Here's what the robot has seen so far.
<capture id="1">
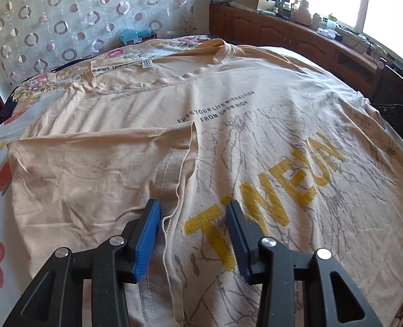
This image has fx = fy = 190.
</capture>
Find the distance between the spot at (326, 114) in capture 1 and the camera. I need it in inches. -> 8.1 inches
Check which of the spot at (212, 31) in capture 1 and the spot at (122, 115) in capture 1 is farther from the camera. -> the spot at (212, 31) in capture 1
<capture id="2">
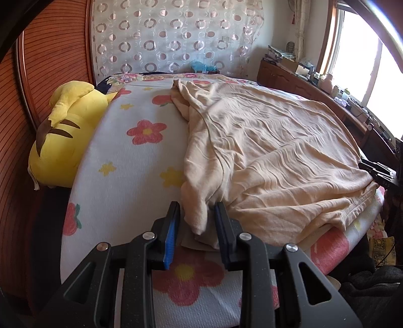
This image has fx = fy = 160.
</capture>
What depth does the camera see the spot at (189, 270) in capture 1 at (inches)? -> 4.0 inches
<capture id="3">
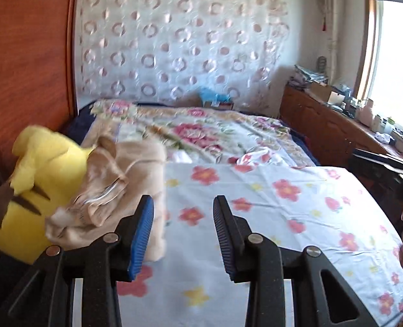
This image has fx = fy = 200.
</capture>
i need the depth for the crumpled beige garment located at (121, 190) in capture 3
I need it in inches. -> 10.1 inches
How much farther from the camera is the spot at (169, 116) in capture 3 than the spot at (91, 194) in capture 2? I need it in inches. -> 44.1 inches
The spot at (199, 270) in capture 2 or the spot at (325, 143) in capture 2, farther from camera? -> the spot at (325, 143) in capture 2
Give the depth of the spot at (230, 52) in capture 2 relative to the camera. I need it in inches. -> 63.6 inches
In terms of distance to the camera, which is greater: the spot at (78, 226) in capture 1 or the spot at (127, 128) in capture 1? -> the spot at (127, 128) in capture 1
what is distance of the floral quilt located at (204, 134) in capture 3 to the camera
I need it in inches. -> 44.1 inches
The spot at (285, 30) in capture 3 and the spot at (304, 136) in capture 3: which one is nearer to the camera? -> the spot at (304, 136) in capture 3
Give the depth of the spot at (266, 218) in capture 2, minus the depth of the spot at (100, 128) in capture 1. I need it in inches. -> -2.6 inches
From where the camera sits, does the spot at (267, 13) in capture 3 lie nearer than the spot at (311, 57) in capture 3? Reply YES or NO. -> YES
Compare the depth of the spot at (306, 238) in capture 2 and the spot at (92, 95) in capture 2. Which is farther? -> the spot at (92, 95) in capture 2
